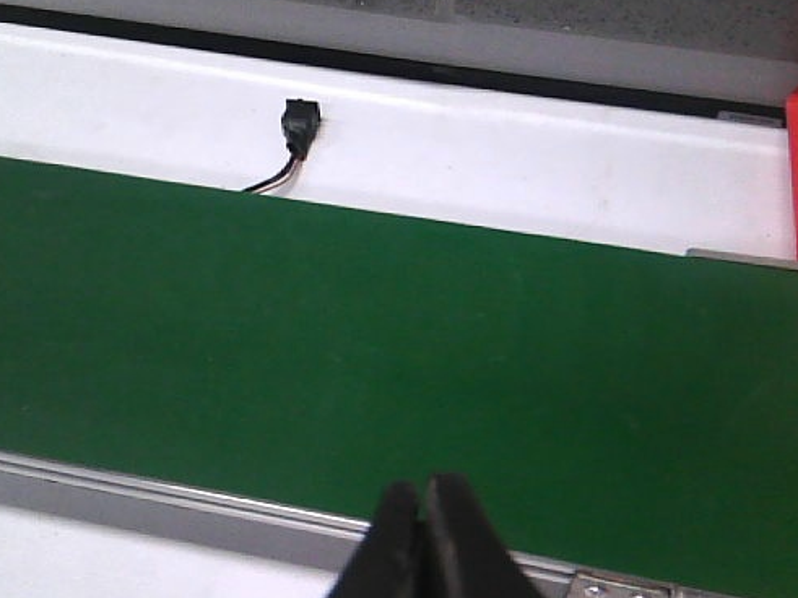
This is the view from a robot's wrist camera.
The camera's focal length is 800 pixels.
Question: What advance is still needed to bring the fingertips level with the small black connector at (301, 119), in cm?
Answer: 41.0cm.

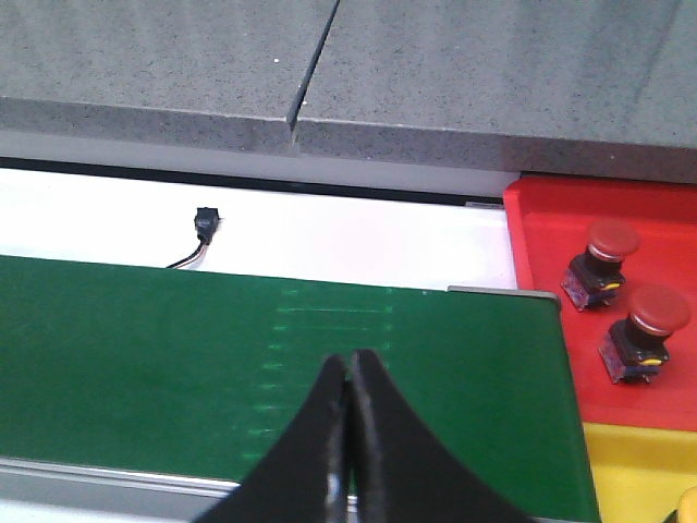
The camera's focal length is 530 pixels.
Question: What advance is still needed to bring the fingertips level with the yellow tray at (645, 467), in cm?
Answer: 19.1cm.

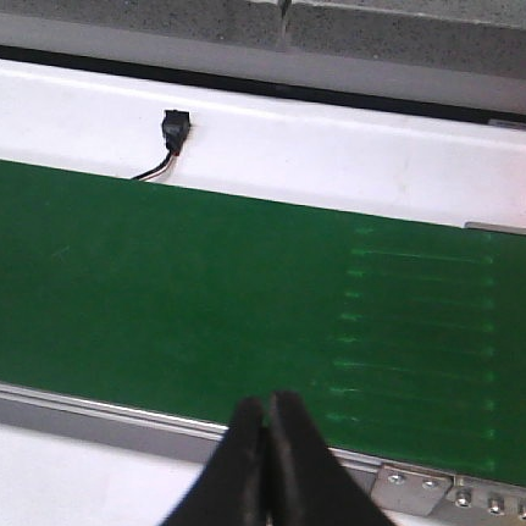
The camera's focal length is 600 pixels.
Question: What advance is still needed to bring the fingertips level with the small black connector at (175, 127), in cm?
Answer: 40.8cm.

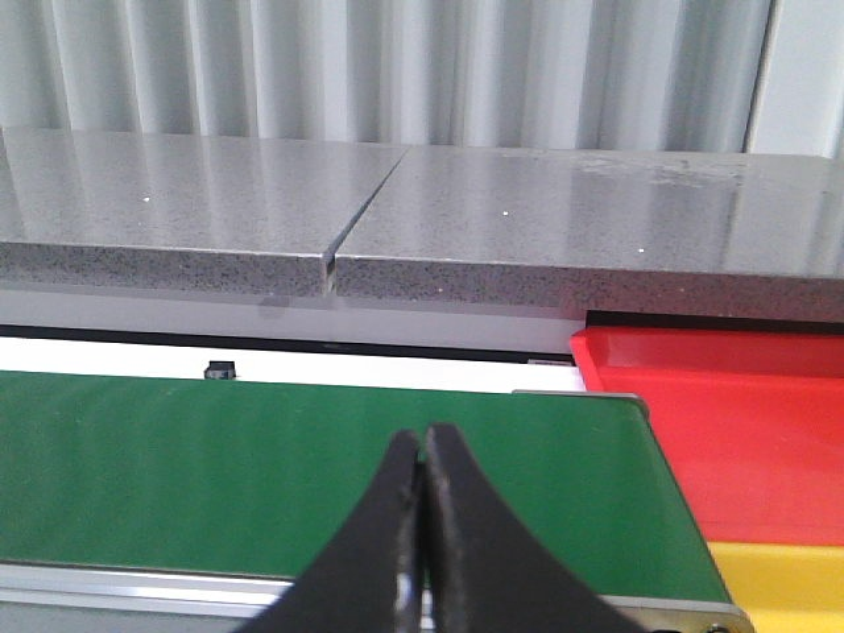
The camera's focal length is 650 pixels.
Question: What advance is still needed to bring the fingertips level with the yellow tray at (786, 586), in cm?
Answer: 15.8cm.

